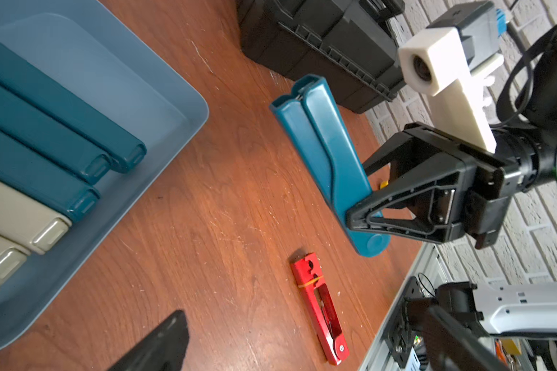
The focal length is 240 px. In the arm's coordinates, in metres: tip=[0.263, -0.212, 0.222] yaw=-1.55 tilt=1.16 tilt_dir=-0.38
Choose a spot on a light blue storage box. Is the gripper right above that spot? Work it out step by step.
Light blue storage box: at (81, 69)
Spot straight below the gripper: (160, 325)
Error right in the picture ≈ -0.142 m
Error up in the picture ≈ 0.223 m
Picture right, in the arm's axes = (cos(yaw), sin(yaw)) = (cos(-1.55), sin(-1.55)) = (0.021, -1.000)
Picture up, in the arm's axes = (-sin(yaw), cos(yaw)) = (1.000, 0.021)
Move = error right · picture right + error up · picture up = -0.142 · (0.021, -1.000) + 0.223 · (1.000, 0.021) = (0.220, 0.147) m
New position = tip + move = (0.263, -0.212) + (0.220, 0.147) = (0.483, -0.065) m
Distance to move = √(0.220² + 0.147²) = 0.265 m
Lined up (within 0.02 m)? 0.265 ≥ 0.02, so no
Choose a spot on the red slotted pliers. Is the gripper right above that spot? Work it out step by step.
Red slotted pliers: at (320, 311)
Spot straight below the gripper: (160, 325)
Error right in the picture ≈ 0.201 m
Error up in the picture ≈ 0.019 m
Picture right, in the arm's axes = (cos(yaw), sin(yaw)) = (cos(-1.55), sin(-1.55)) = (0.021, -1.000)
Picture up, in the arm's axes = (-sin(yaw), cos(yaw)) = (1.000, 0.021)
Move = error right · picture right + error up · picture up = 0.201 · (0.021, -1.000) + 0.019 · (1.000, 0.021) = (0.023, -0.201) m
New position = tip + move = (0.263, -0.212) + (0.023, -0.201) = (0.286, -0.413) m
Distance to move = √(0.023² + (-0.201)²) = 0.202 m
Lined up (within 0.02 m)? 0.202 ≥ 0.02, so no
